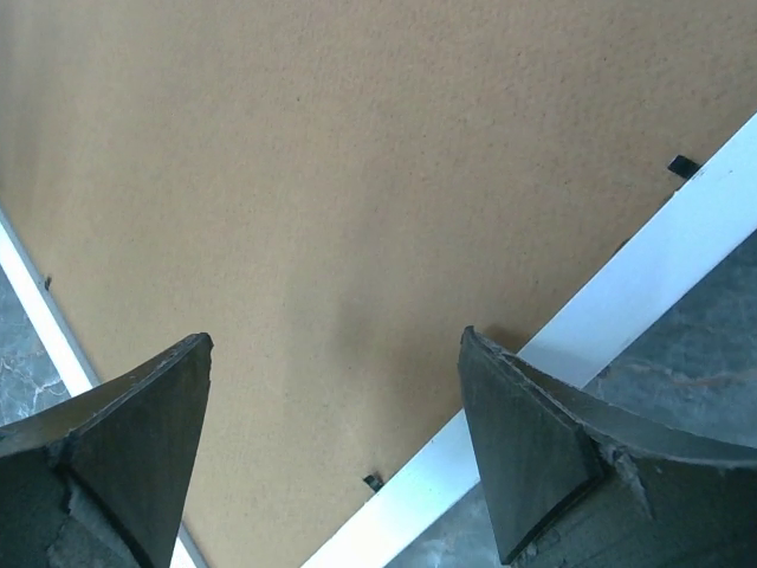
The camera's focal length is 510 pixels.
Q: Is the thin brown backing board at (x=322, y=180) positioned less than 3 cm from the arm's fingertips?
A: no
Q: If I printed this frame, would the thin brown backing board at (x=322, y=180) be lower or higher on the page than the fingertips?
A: higher
